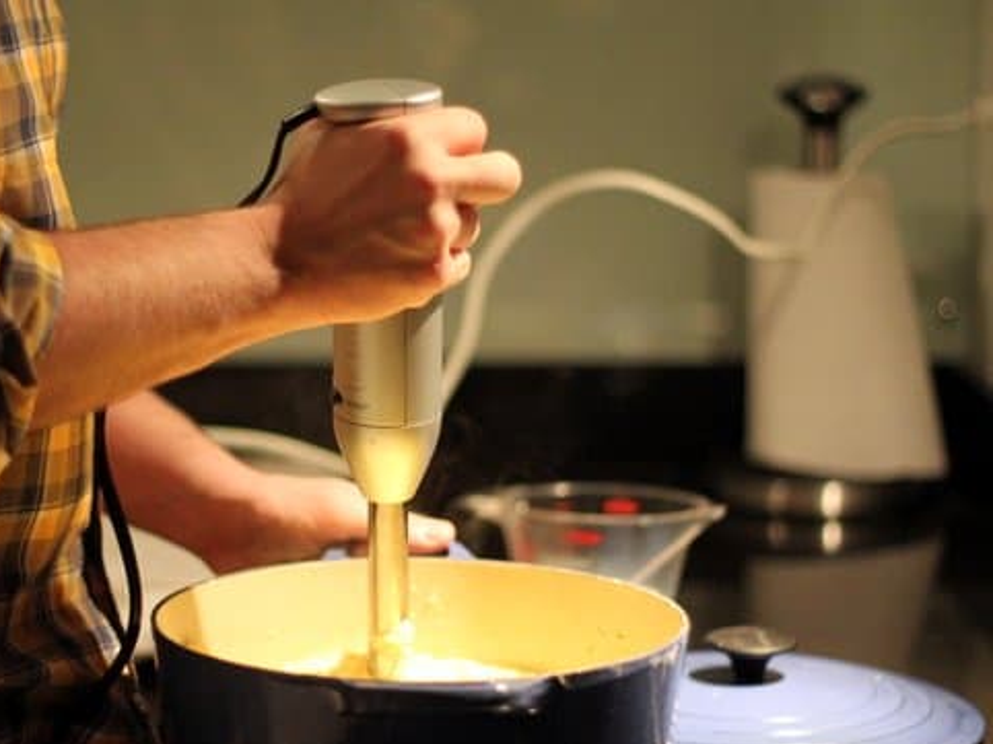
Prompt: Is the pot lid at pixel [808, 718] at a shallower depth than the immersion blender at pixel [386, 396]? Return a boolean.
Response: False

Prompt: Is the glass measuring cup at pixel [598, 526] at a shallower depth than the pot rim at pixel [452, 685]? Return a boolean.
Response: False

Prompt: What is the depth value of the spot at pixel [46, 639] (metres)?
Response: The spot at pixel [46, 639] sits about 1.725 m away.

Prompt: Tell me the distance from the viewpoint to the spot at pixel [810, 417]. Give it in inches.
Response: About 105.2 in from the camera.

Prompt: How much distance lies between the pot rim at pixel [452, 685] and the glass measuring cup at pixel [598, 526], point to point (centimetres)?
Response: It's about 73.0 cm.

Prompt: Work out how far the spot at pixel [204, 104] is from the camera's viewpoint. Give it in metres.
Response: 2.830 m from the camera.

